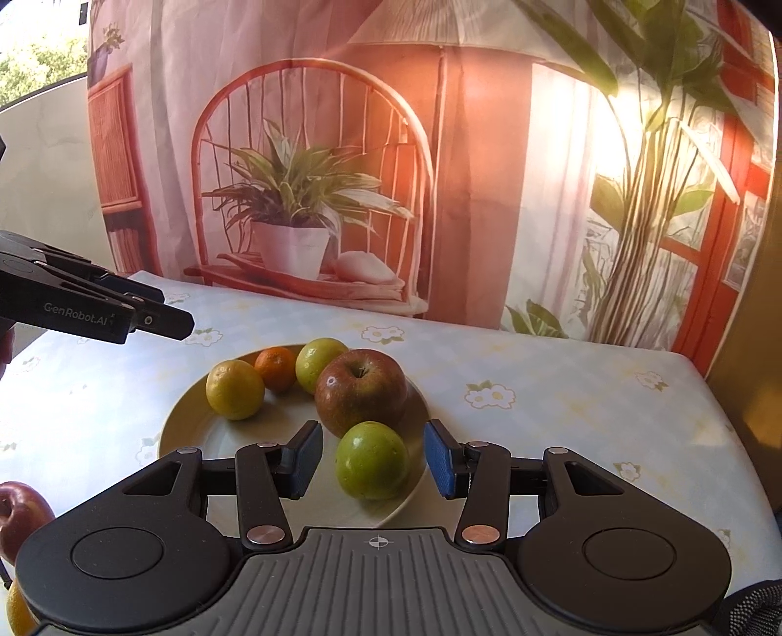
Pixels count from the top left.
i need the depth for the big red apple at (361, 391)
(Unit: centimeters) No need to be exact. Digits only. 23
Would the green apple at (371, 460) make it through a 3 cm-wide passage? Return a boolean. False
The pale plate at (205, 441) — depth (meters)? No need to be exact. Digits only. 0.25
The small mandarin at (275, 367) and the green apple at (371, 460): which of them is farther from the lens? small mandarin
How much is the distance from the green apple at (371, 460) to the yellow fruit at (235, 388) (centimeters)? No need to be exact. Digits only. 12
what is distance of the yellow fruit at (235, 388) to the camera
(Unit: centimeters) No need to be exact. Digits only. 26
